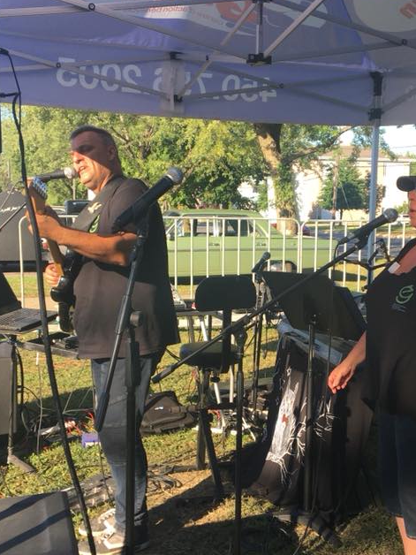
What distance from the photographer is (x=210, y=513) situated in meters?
3.72

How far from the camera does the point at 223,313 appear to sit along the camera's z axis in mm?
4802

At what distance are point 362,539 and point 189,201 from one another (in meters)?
30.2

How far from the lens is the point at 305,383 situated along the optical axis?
3.77 meters

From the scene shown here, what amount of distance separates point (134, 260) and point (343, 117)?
5577 millimetres

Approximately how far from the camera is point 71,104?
6.67 meters

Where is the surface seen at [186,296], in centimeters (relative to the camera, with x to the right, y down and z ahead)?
(-33, 30, 1032)

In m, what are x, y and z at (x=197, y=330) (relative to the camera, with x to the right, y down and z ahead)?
(-0.13, 0.66, 8.28)

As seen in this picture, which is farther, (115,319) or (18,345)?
(18,345)

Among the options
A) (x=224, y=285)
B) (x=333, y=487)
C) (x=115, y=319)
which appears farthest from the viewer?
(x=224, y=285)

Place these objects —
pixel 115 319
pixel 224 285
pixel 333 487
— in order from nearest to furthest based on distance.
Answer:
pixel 115 319, pixel 333 487, pixel 224 285

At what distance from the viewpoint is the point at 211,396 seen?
5578mm

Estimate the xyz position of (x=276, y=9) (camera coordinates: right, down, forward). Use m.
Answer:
(0.60, -2.32, 5.85)

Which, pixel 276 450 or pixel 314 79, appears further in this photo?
pixel 314 79

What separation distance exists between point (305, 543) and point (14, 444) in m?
2.33

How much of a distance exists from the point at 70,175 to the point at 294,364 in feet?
5.60

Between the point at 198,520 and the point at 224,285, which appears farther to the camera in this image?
the point at 224,285

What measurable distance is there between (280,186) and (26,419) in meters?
20.8

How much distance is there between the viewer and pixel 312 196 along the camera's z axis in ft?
261

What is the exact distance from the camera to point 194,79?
6.57m

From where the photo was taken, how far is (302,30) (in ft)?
20.7

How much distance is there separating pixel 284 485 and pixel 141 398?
1.23 m

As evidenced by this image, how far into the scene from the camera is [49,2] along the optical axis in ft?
17.8
